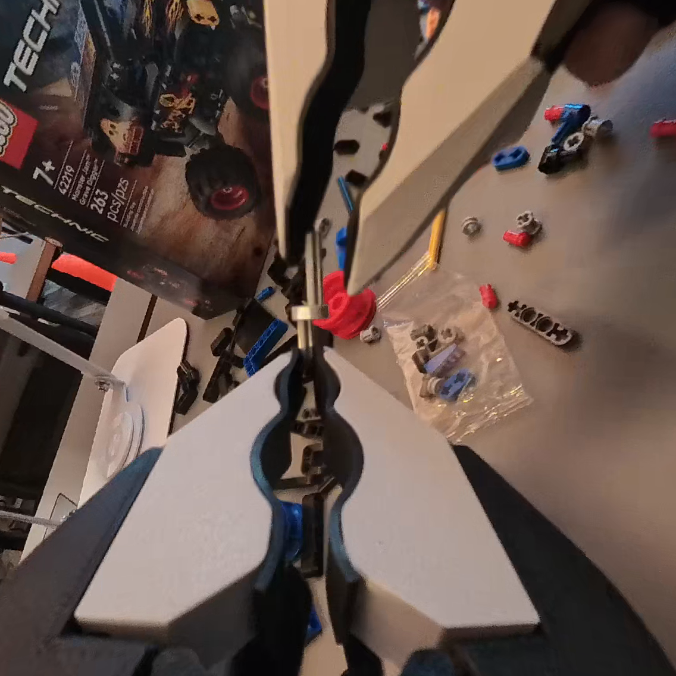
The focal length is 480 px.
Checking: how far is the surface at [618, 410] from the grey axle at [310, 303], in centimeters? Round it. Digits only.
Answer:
10
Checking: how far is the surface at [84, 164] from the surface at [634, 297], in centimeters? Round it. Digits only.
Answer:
28
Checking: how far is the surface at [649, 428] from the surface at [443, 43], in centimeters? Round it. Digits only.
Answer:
12
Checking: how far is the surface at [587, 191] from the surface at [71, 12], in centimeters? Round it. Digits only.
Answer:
28
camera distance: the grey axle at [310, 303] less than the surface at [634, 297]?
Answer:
Yes
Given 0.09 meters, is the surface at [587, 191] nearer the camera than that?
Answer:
No
